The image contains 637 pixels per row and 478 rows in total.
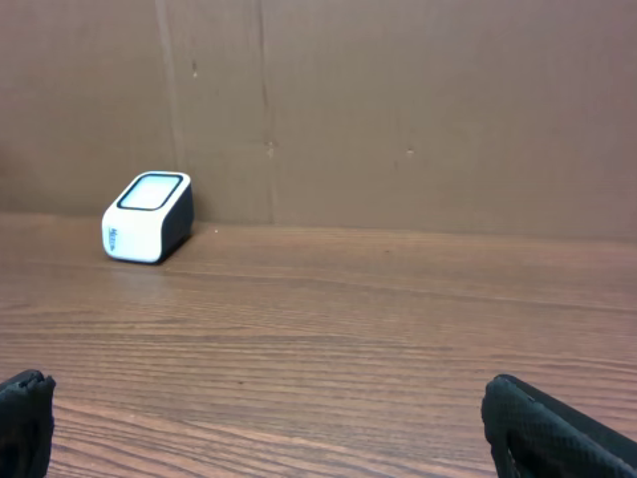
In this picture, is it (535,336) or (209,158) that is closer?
(535,336)

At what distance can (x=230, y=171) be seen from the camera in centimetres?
63.8

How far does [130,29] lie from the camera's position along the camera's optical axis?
572mm

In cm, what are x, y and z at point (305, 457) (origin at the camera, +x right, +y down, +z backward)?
(-0.9, 14.9, -29.3)

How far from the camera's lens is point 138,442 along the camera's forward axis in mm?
298

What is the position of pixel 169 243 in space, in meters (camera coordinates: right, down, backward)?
(-0.197, 0.006, -0.551)

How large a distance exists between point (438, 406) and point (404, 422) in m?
0.033

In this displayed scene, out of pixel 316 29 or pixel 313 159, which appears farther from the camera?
pixel 313 159

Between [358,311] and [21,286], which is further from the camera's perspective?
[21,286]

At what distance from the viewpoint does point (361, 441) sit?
1.002 feet

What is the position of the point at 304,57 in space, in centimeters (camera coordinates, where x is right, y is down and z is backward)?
(-1.9, -23.5, -55.7)

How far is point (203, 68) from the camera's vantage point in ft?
1.903

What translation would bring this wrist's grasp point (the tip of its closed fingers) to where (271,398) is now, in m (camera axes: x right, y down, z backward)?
(-0.029, 0.092, -0.244)

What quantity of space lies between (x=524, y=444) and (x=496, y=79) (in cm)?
53.6

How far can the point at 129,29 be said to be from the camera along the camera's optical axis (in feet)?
1.878

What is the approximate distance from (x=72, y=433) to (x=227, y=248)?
1.030 feet

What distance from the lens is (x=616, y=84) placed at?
522mm

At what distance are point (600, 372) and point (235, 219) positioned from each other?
48.7 cm

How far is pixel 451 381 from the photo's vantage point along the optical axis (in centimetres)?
35.9

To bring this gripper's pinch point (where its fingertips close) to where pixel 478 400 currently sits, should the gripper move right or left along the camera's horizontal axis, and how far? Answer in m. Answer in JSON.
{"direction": "right", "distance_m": 0.131}

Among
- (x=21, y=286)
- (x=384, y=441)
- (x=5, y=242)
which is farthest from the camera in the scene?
(x=5, y=242)

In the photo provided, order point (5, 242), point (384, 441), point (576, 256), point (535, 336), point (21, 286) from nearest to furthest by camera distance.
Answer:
point (384, 441), point (535, 336), point (21, 286), point (576, 256), point (5, 242)

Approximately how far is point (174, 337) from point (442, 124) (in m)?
0.416

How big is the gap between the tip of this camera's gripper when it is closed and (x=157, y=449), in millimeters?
253

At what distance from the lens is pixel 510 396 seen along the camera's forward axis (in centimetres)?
9.0

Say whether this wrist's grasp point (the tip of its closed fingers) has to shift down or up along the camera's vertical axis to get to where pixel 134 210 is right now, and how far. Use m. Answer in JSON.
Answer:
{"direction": "up", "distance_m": 0.071}

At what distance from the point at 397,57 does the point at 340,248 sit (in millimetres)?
250
